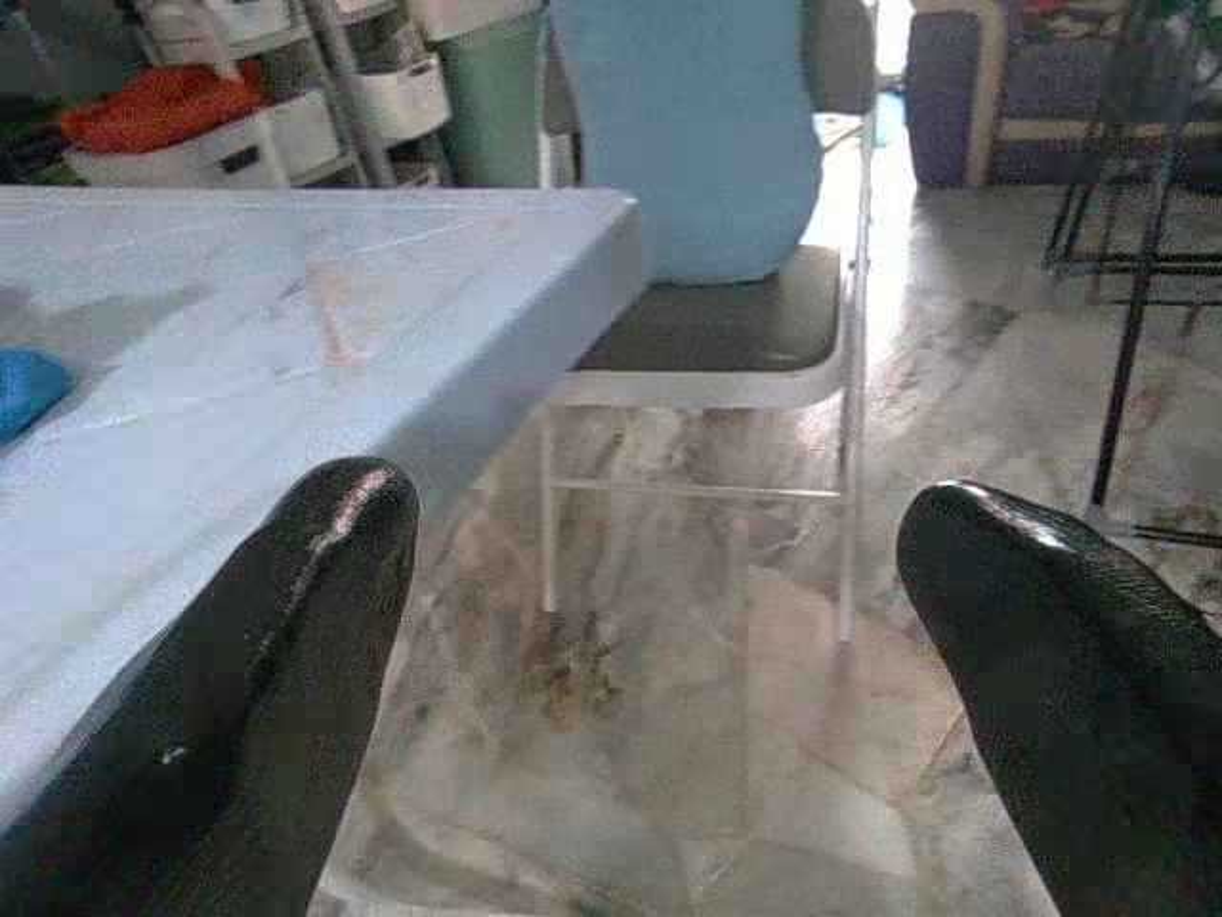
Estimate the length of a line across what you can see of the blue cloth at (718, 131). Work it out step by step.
Physical span ≈ 26.7 cm
Edges: (583, 148), (810, 121)
Span in pixels = √((810 − 583)² + (148 − 121)²) = 229 px
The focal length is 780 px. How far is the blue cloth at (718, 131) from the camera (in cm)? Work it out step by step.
Distance = focal length × physical span ÷ span in pixels = 780 × 26.7 ÷ 229 = 90.9 cm
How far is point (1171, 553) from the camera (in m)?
1.06
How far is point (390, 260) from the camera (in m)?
0.34
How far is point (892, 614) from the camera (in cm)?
104.8
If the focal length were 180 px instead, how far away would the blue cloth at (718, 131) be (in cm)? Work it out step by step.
Distance = focal length × physical span ÷ span in pixels = 180 × 26.7 ÷ 229 = 21.0 cm
